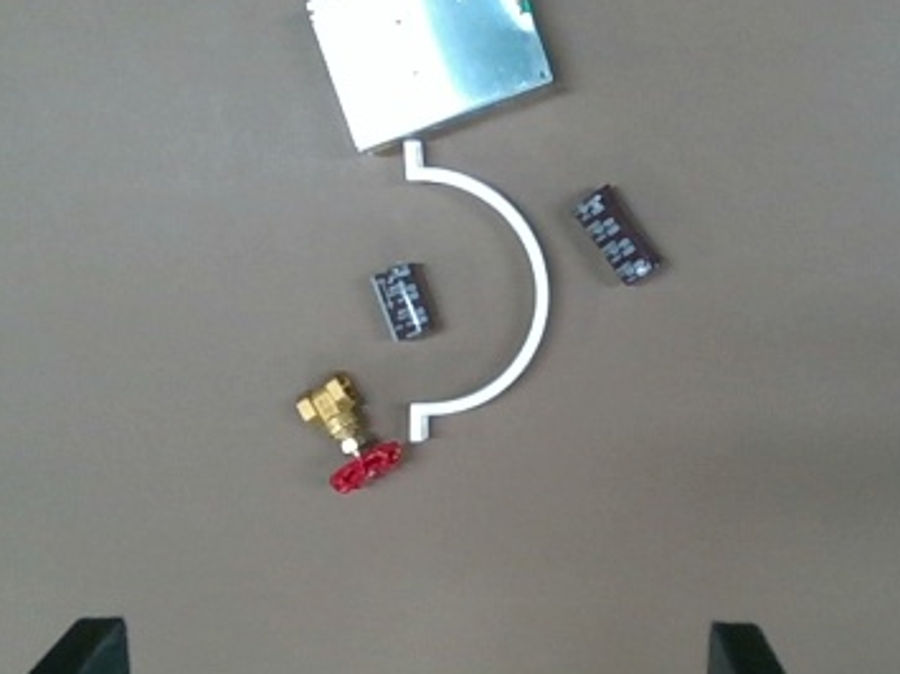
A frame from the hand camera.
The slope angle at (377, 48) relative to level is 2°.
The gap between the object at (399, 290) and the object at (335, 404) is 0.04 m.
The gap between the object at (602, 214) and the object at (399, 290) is 0.11 m.
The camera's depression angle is 80°.
